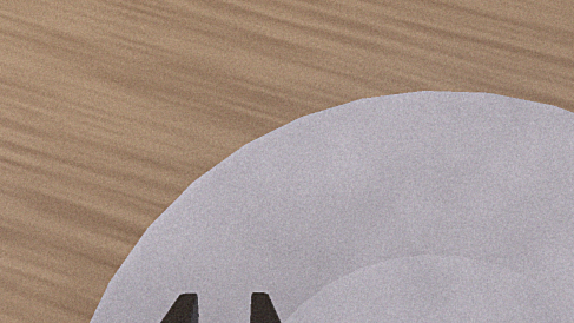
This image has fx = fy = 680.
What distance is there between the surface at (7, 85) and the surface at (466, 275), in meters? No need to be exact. 0.17 meters
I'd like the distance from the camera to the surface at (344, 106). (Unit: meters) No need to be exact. 0.20 meters
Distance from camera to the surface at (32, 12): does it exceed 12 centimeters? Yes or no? yes
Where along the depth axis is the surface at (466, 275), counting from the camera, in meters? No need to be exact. 0.21 meters
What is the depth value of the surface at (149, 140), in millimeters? 231 millimeters
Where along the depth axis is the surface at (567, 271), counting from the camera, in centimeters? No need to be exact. 20 centimeters
